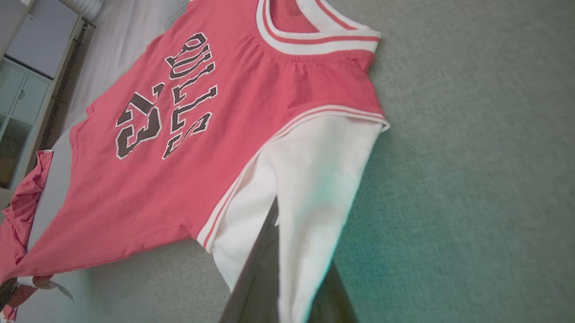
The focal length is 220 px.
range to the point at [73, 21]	199.8 cm.
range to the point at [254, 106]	18.4 cm.
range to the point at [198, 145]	19.9 cm.
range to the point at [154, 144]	23.4 cm.
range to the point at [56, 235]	23.9 cm.
